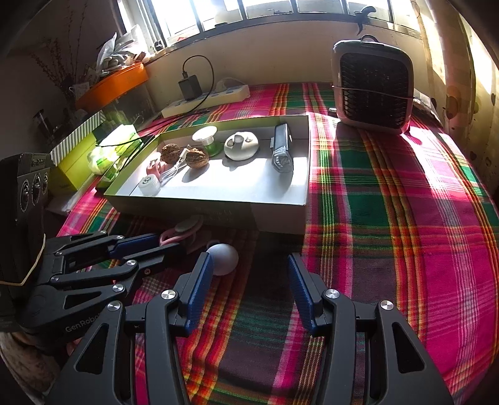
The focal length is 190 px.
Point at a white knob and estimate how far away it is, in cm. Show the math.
Pixel: (222, 259)
Opposite edges: (219, 243), (228, 273)
Size in the image = √((228 − 219)² + (273 − 243)²) = 31 px
Real size ≈ 2.3 cm
Depth = focal length × real size ÷ size in the image = 190 × 2.3 ÷ 31 = 14.1 cm
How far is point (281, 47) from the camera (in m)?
0.374
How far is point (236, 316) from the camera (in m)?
0.116
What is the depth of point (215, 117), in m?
0.355
